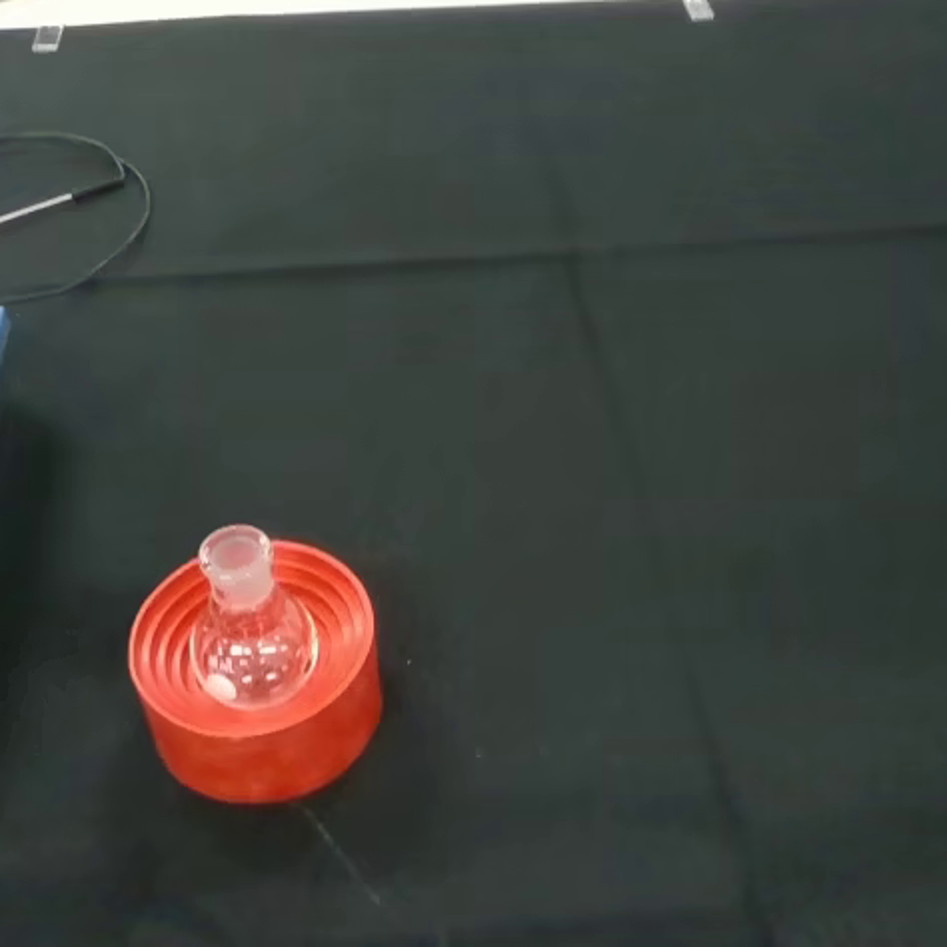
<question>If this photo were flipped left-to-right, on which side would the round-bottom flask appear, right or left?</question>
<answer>right</answer>
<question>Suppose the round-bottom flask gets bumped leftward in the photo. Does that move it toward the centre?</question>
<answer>no</answer>
